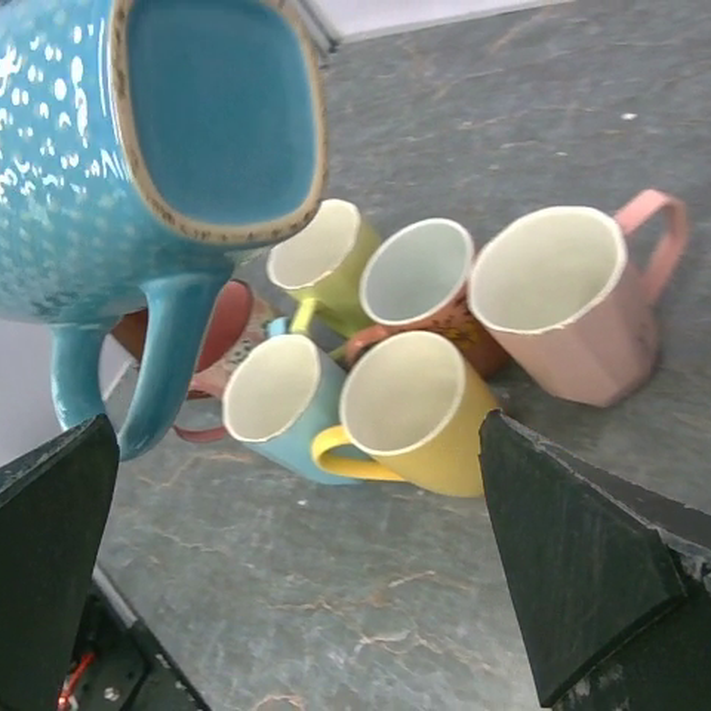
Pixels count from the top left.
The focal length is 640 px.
**Question:** If objects are stored in an array ordered by image column, with index 0 at the left, which gets index 0: the tall cream mug at pixel (562, 295) or the blue mug at pixel (99, 162)?
**Answer:** The blue mug

**Question:** Coming at the tall cream mug at pixel (562, 295) from the side opposite the gripper: is that from the right or left in the image?
**Answer:** Right

**Question:** A list sorted from nearest to farthest from the camera puts the blue mug at pixel (99, 162) before the tall cream mug at pixel (562, 295). Is that order correct or wrong?
**Answer:** Correct

